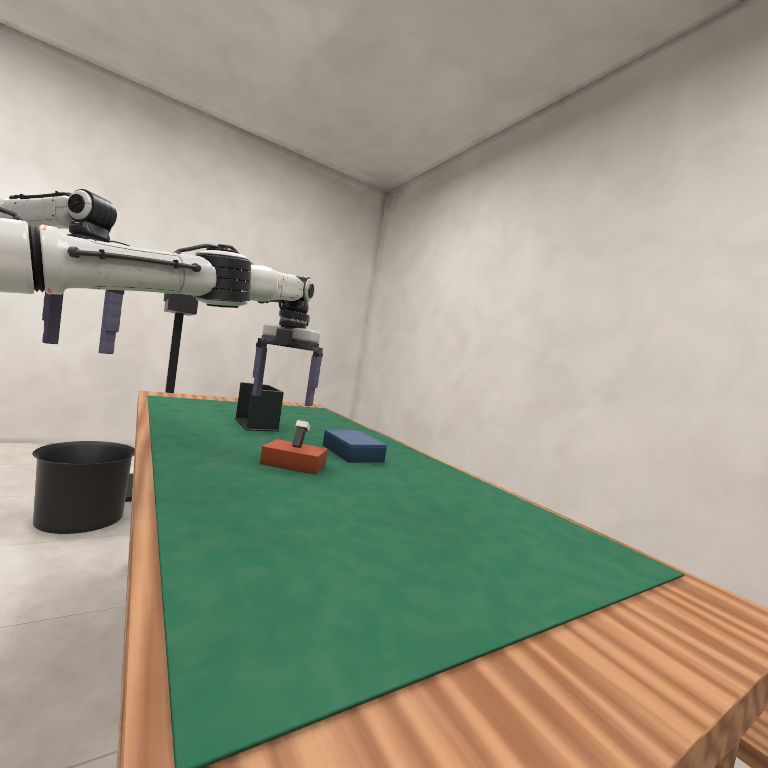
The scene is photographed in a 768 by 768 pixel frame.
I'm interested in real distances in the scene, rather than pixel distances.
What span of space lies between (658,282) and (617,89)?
1.24 metres

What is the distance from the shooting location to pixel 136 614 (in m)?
0.40

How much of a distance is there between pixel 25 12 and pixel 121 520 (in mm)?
3377

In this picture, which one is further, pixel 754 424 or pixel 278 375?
pixel 278 375

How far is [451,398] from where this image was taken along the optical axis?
3.20m

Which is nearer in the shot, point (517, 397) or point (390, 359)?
point (517, 397)

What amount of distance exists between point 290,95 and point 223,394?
2.61 m

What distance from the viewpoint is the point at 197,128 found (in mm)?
3392

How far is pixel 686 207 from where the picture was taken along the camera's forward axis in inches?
75.51

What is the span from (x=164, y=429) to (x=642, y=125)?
9.089 feet

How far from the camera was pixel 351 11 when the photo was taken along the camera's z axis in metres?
2.18

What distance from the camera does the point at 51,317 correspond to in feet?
2.54

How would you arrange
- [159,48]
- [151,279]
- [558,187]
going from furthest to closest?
[159,48] → [558,187] → [151,279]

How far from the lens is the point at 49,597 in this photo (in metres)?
1.46

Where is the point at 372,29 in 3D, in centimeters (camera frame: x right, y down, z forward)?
(-6.8, -208.6, 228.0)

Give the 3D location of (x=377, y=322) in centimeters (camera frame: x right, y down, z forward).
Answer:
(-7.3, -68.6, 432.4)

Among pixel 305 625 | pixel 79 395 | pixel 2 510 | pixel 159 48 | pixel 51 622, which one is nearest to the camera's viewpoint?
pixel 305 625

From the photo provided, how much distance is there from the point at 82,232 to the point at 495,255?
8.929 ft

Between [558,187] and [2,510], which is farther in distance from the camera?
[558,187]

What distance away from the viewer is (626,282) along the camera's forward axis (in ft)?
6.96

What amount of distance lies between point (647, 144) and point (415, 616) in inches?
105.12

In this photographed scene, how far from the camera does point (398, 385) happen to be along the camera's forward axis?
151.84 inches

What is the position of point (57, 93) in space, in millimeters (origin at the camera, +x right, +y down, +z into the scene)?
(-2441, -2172, 2897)
